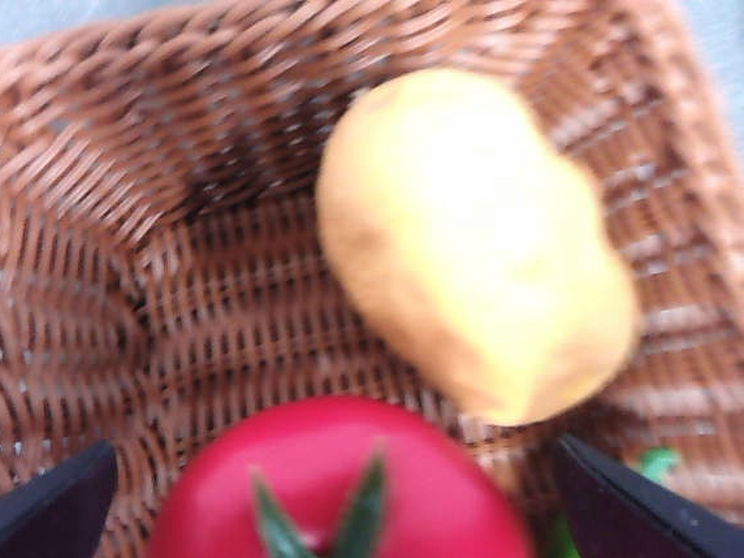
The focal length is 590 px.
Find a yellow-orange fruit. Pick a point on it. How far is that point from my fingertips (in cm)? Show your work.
Where the fingertips would meet: pixel (342, 454), depth ≈ 12.3 cm
Yellow-orange fruit: pixel (472, 234), depth ≈ 13.3 cm
Ahead = object depth - fingertip depth = 13.3 - 12.3 = 1.0 cm
Right of the fingertips ≈ 2.9 cm
Down from the fingertips ≈ -4.7 cm
Straight-line distance = sqrt(ahead^2 + right^2 + down^2) = sqrt(1.0^2 + 2.9^2 + (-4.7)^2) = 5.6 cm
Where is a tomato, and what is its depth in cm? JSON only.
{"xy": [336, 520], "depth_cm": 11.4}
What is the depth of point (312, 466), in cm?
11.8
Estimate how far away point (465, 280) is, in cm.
13.3
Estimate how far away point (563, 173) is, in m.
0.142
